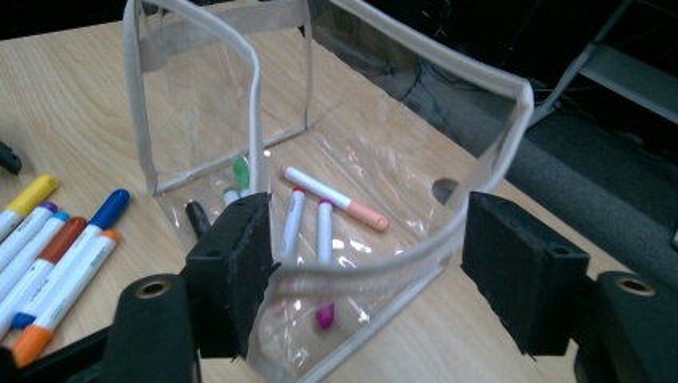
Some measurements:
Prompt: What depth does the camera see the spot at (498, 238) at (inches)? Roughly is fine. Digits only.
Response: 3

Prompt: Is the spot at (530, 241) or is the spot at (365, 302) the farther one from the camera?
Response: spot at (365, 302)

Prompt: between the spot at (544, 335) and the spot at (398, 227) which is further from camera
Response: spot at (398, 227)

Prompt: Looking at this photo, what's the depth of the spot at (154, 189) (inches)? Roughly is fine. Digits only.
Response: 14

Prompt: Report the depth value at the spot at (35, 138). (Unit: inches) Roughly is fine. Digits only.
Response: 15

